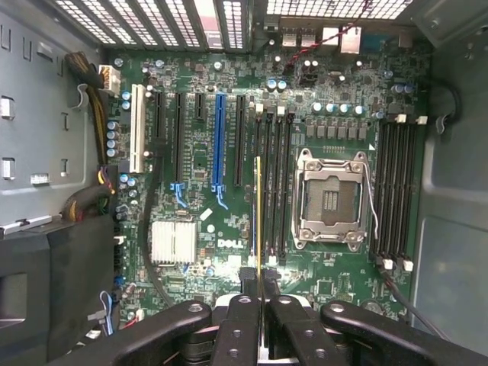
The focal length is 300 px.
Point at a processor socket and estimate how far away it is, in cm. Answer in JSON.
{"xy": [329, 207], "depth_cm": 30.5}
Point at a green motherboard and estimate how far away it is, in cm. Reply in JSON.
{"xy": [322, 272], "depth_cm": 31.4}
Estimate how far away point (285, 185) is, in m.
0.306
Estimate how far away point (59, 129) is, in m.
0.241
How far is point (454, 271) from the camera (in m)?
0.254
